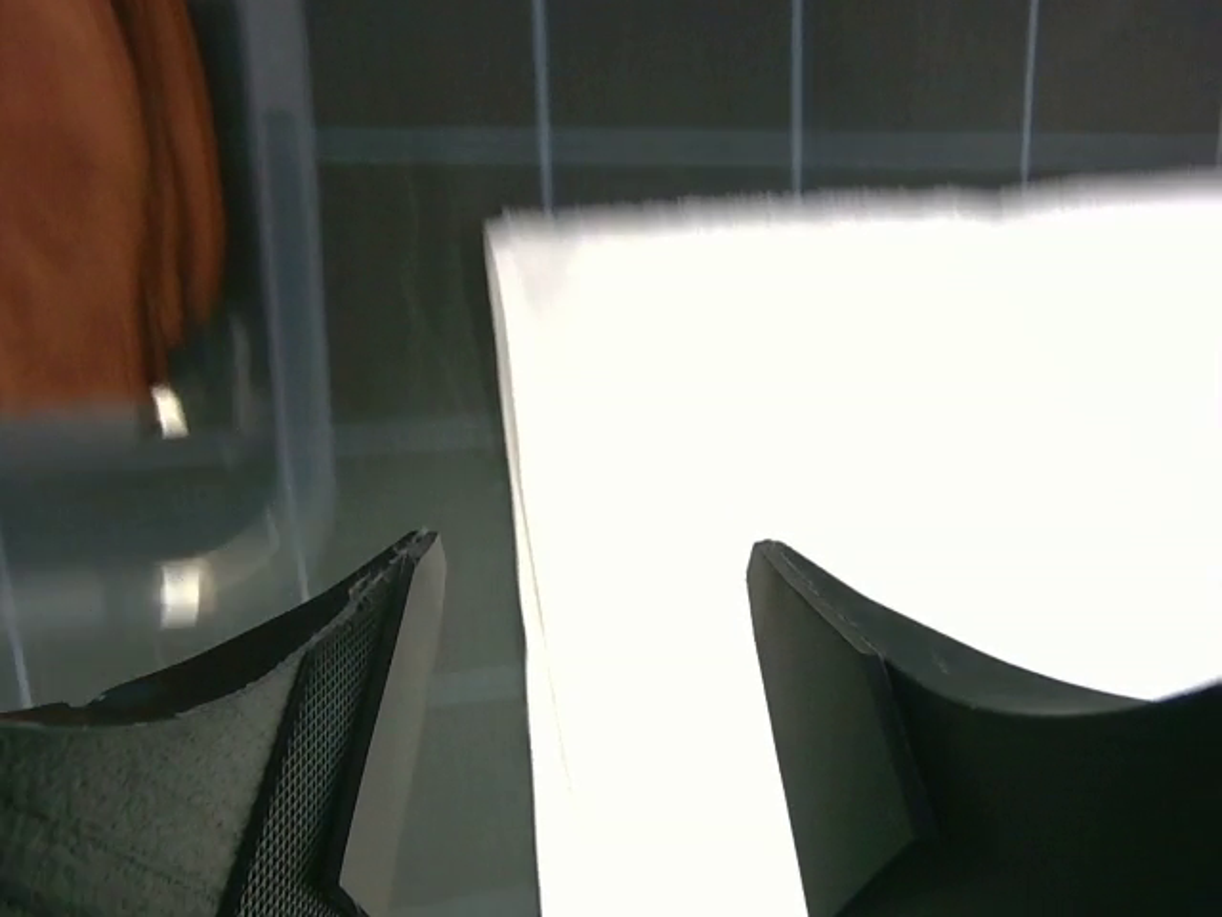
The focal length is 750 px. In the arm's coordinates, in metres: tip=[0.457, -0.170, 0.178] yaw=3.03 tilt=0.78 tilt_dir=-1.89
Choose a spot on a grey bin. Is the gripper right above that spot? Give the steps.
Grey bin: pixel (107, 497)
Spot straight below the gripper: (520, 463)
Offset right in the picture ≈ -0.154 m
Offset up in the picture ≈ -0.009 m
Picture right, in the arm's axes = (cos(yaw), sin(yaw)) = (cos(3.03), sin(3.03)) = (-0.994, 0.111)
Picture up, in the arm's axes = (-sin(yaw), cos(yaw)) = (-0.111, -0.994)
Move = offset right × picture right + offset up × picture up = -0.154 × (-0.994, 0.111) + (-0.009) × (-0.111, -0.994) = (0.154, -0.008) m
Target = tip + move = (0.457, -0.170) + (0.154, -0.008) = (0.611, -0.178) m
Distance to move = √(0.154² + (-0.008)²) = 0.154 m
Lined up (within 0.02 m)? 0.154 ≥ 0.02, so no
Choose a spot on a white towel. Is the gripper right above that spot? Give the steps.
White towel: pixel (951, 392)
Spot straight below the gripper: (520, 463)
Offset right in the picture ≈ 0.195 m
Offset up in the picture ≈ 0.028 m
Picture right, in the arm's axes = (cos(yaw), sin(yaw)) = (cos(3.03), sin(3.03)) = (-0.994, 0.111)
Picture up, in the arm's axes = (-sin(yaw), cos(yaw)) = (-0.111, -0.994)
Move = offset right × picture right + offset up × picture up = 0.195 × (-0.994, 0.111) + 0.028 × (-0.111, -0.994) = (-0.197, -0.006) m
Target = tip + move = (0.457, -0.170) + (-0.197, -0.006) = (0.260, -0.176) m
Distance to move = √((-0.197)² + (-0.006)²) = 0.197 m
Lined up (within 0.02 m)? 0.197 ≥ 0.02, so no
